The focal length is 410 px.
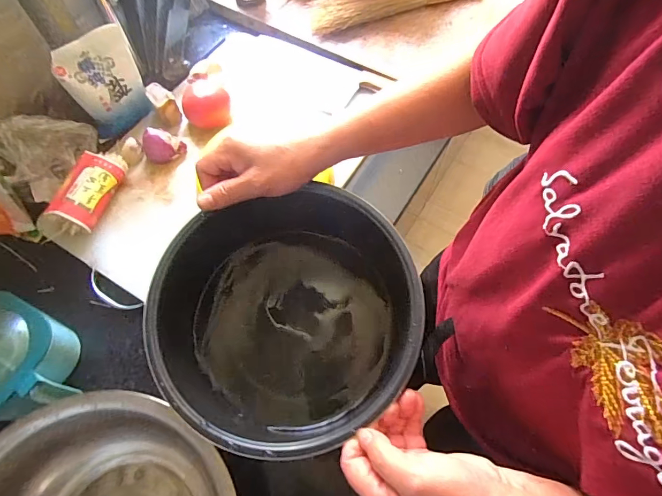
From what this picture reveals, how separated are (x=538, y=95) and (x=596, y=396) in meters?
0.17

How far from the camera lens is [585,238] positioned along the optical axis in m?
0.20

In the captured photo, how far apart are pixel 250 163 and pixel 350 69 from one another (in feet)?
1.49

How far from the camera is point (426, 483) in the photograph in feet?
0.84

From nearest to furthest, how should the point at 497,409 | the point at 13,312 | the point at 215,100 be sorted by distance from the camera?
1. the point at 497,409
2. the point at 13,312
3. the point at 215,100

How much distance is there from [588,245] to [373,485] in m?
0.21

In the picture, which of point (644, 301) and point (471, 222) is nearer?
point (644, 301)

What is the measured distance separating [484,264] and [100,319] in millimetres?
500

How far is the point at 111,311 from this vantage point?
1.791ft

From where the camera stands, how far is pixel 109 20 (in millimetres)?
603

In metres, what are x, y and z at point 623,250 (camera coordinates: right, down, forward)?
(0.131, 0.001, 0.183)

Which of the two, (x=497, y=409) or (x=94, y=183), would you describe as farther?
(x=94, y=183)

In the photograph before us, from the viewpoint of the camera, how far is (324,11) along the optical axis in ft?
2.38

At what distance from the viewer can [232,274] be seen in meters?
0.46

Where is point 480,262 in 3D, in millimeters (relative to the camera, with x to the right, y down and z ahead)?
(106, 10, 290)

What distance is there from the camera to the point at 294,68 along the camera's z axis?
717 millimetres

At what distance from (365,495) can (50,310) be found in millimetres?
501

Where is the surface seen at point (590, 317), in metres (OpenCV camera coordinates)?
(0.130, 0.035, 0.206)

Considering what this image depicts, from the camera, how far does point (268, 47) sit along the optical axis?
2.441 feet

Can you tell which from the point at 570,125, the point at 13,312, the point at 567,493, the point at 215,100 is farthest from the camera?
the point at 215,100

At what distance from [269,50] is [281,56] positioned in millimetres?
27

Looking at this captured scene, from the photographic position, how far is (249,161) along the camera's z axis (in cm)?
35.0

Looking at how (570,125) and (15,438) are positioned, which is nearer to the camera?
(570,125)
